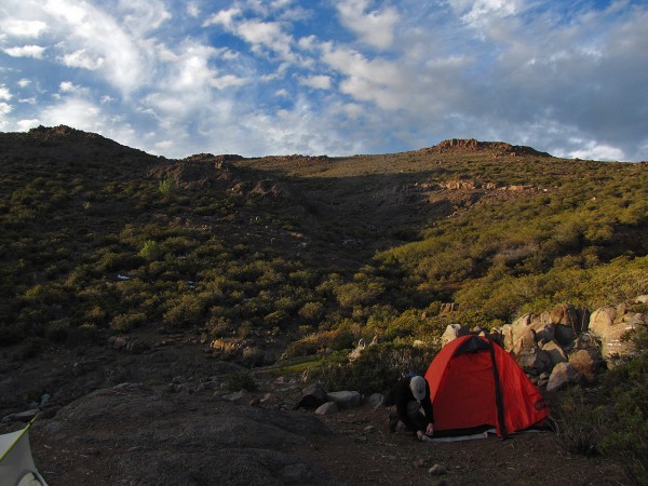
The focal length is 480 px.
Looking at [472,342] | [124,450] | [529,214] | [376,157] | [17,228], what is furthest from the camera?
[376,157]

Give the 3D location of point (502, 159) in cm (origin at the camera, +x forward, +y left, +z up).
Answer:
(5259, -1976, 926)

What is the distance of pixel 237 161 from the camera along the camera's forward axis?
68125 millimetres

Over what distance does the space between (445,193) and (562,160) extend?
23.3 m

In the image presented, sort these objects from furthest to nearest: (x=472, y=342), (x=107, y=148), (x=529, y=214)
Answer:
(x=107, y=148), (x=529, y=214), (x=472, y=342)

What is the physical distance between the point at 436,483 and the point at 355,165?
54848 millimetres

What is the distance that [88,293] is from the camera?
14977 mm

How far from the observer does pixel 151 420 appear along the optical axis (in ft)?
20.2

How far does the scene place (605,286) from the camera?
1070 cm

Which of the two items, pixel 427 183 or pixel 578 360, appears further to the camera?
pixel 427 183

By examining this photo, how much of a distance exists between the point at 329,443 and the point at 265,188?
2639cm

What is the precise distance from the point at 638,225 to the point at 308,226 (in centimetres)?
1618

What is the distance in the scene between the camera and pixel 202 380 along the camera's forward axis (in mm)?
10133

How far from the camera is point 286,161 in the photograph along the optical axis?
68.0 m

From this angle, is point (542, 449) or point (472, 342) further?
point (472, 342)

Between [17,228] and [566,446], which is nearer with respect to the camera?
[566,446]

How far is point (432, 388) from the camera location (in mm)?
7051

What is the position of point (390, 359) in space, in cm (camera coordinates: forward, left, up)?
(902, -126, -220)

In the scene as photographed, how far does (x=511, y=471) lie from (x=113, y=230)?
68.7 ft

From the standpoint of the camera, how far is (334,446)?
5.89 meters

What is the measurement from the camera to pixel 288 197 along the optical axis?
30766 millimetres

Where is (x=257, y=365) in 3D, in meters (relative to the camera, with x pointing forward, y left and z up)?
(11.72, 1.64, -3.02)

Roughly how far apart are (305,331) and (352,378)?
17.3 ft
